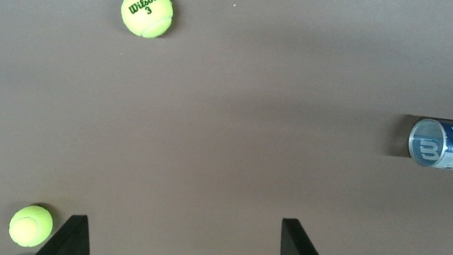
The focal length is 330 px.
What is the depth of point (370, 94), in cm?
52.2
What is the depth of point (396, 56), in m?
0.501
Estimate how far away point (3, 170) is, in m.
0.565
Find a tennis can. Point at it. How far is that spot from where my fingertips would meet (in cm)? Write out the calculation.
Where the fingertips would meet: at (185, 236), depth ≈ 16.4 cm
Tennis can: at (441, 145), depth ≈ 48.2 cm
Ahead = object depth − fingertip depth = 48.2 − 16.4 = 31.8 cm
Right of the fingertips ≈ 36.1 cm
Down from the fingertips ≈ -1.3 cm
Total distance = √(ahead² + right² + down²) = √(31.8² + 36.1² + (-1.3)²) = 48.1 cm
